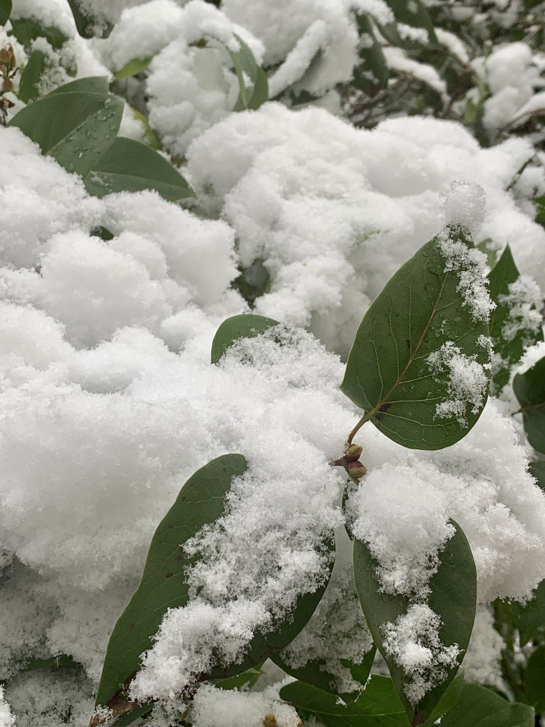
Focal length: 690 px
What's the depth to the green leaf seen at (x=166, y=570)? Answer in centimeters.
approx. 18.5 cm

